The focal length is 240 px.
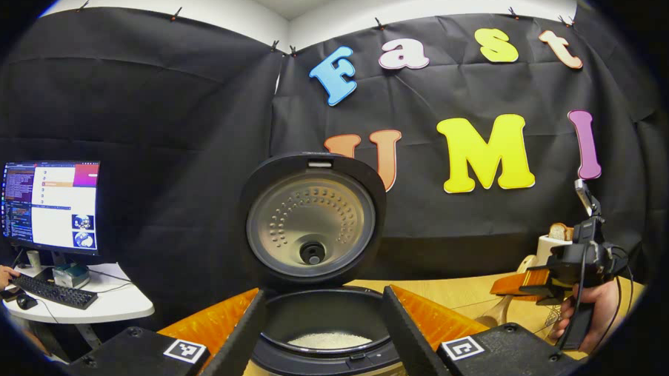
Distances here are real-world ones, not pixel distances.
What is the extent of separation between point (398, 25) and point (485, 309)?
1281 millimetres

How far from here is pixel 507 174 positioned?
623 mm

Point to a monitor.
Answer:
(51,206)

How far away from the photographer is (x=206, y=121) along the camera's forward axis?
0.84 meters

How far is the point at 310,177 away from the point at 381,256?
614 millimetres

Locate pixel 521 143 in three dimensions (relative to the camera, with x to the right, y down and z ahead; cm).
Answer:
(63.0, -17.0, 59.2)

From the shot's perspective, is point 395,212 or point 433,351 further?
point 395,212

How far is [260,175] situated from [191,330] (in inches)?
8.78

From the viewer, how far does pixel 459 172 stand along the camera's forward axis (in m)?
0.71

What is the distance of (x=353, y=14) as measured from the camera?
49.05 inches

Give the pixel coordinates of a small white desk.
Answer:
(107,305)

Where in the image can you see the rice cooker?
(329,360)

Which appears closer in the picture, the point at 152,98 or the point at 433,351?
the point at 433,351

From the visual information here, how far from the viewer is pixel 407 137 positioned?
815 mm

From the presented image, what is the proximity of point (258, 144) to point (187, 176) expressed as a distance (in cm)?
36.6

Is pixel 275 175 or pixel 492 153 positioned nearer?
pixel 275 175

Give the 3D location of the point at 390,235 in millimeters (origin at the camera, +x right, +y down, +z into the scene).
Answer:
(198, 191, 799)

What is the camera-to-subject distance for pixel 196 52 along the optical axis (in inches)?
29.06

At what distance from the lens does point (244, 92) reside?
96.3 cm

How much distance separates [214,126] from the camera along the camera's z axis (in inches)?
34.08
